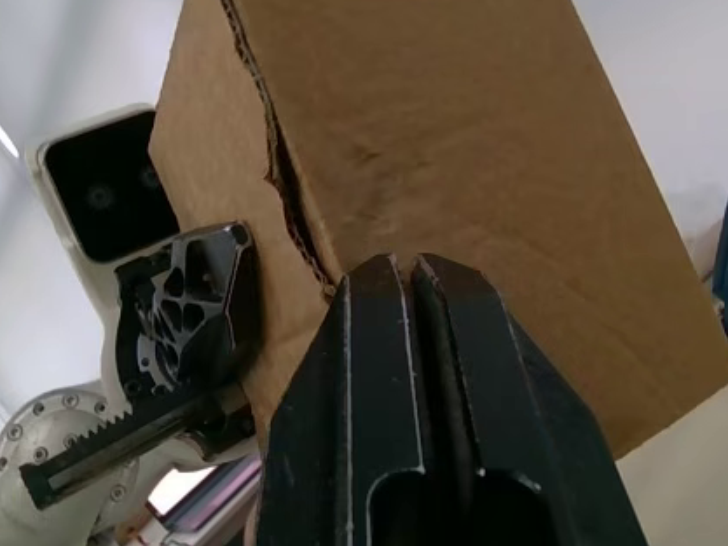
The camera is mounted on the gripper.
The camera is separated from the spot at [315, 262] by 109mm.
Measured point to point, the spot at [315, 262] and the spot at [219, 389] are 64mm apart.
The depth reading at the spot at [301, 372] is 70mm.
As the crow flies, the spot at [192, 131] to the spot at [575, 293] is 83mm.
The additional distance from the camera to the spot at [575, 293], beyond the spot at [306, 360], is 45mm.
